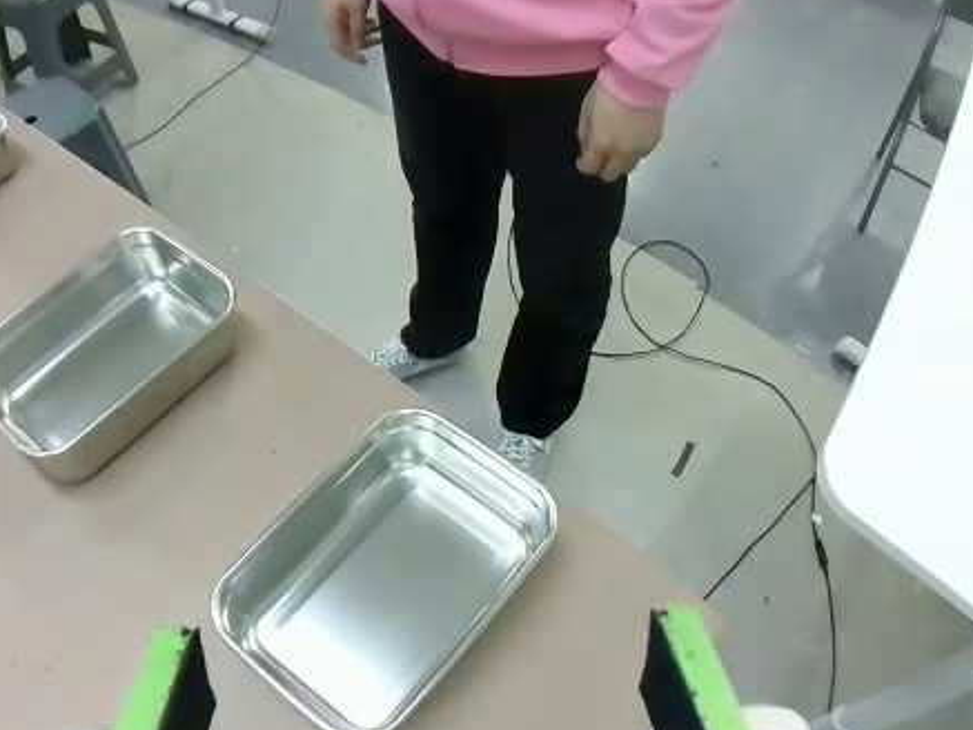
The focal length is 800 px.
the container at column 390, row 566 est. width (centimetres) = 13
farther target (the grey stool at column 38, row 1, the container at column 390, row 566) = grey stool
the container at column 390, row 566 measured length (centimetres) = 19
